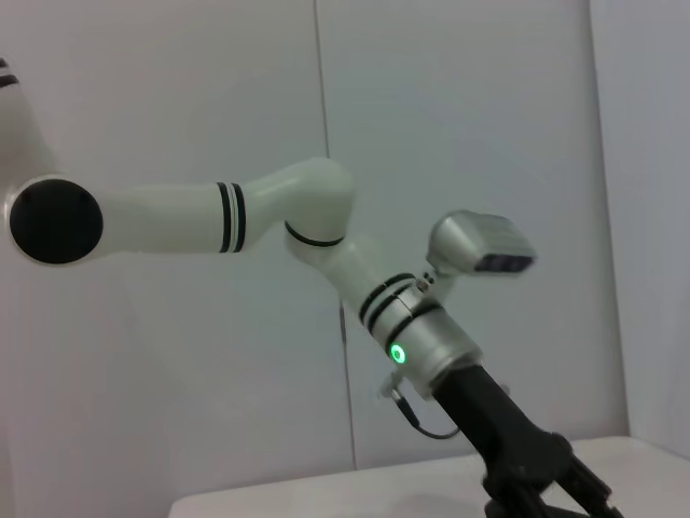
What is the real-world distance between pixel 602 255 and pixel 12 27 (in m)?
0.79

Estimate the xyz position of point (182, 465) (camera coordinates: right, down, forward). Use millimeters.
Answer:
(-206, 249, 800)

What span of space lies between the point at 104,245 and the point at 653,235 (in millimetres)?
670

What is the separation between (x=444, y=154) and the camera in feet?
2.81

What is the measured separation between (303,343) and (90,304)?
0.26m

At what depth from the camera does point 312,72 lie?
817 millimetres

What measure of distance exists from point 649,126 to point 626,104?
0.169ft

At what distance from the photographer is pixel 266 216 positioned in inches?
20.76

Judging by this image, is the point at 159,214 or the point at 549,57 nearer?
the point at 159,214

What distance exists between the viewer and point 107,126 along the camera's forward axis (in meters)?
0.77

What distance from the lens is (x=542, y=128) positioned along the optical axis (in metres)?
0.89

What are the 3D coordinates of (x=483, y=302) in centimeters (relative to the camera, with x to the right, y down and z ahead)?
(17.6, 5.6, 87.6)

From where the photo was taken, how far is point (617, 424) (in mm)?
922

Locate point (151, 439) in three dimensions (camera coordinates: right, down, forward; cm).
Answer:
(-24.2, 21.6, 79.2)

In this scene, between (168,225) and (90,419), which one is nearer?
(168,225)

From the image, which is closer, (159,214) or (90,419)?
(159,214)

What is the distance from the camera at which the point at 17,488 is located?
0.76 m

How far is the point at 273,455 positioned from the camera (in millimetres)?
825

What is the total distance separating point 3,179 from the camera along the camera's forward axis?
44.1 centimetres

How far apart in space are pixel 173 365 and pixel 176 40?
39.0 cm

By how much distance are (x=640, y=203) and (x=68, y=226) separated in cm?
69.9
